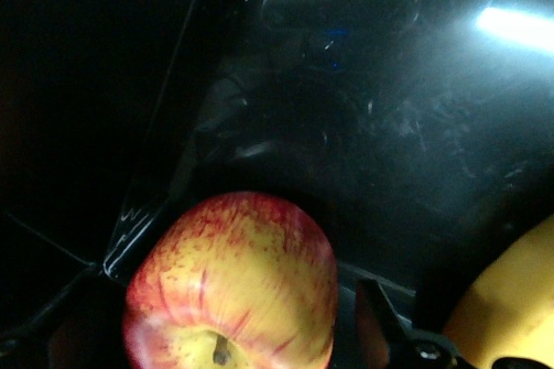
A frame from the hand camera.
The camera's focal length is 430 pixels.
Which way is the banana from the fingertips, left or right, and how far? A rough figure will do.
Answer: right: 10 centimeters
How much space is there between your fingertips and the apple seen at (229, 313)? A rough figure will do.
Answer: 5 centimeters
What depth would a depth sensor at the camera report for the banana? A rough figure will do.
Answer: 13 centimeters
